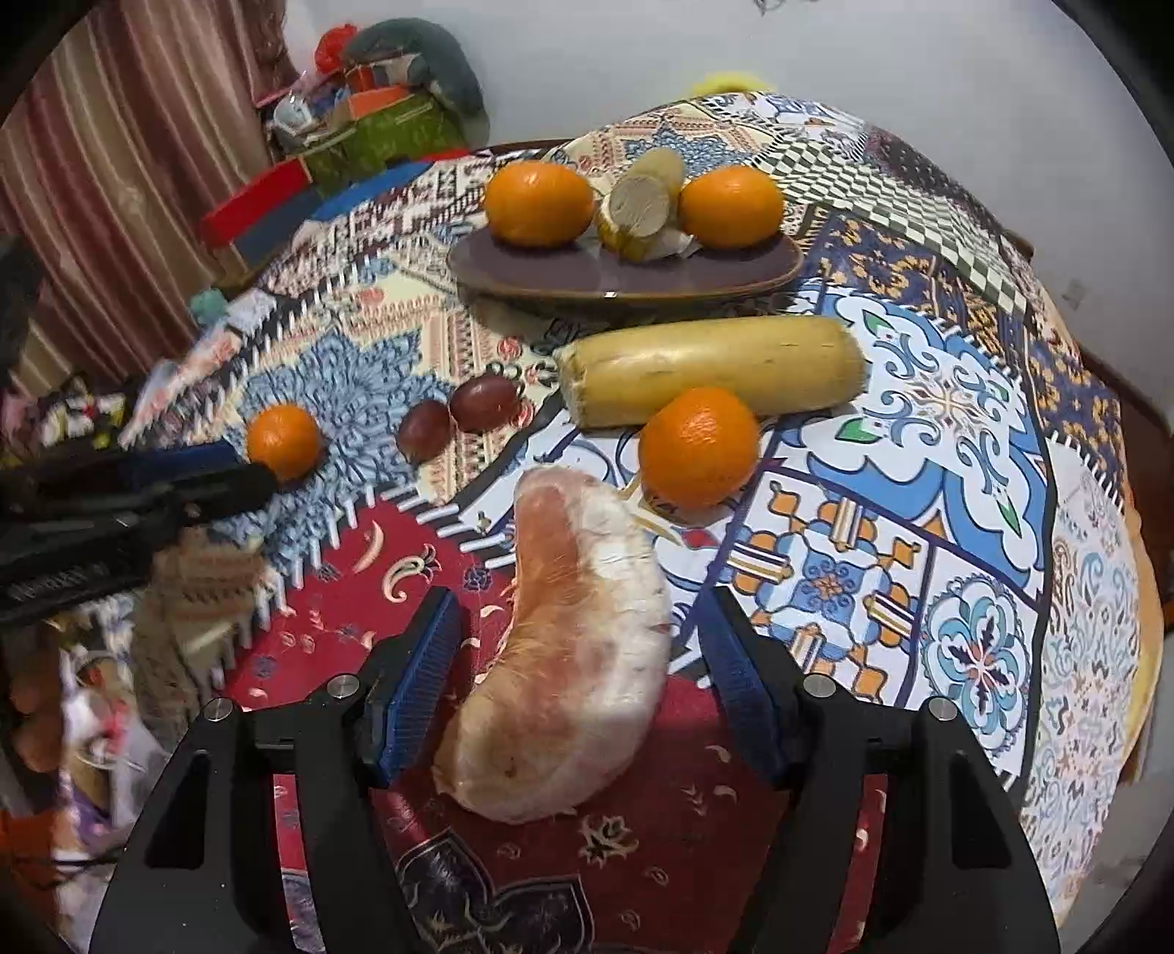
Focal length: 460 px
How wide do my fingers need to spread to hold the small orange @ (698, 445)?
approx. 3.7 centimeters

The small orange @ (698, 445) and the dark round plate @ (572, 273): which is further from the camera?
the dark round plate

